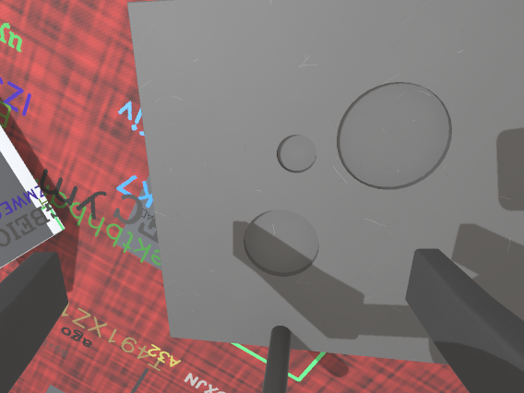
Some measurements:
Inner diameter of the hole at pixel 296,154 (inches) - 0.8 inches
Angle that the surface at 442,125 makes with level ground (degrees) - 0°
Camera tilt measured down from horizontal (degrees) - 68°
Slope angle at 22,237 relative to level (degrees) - 67°
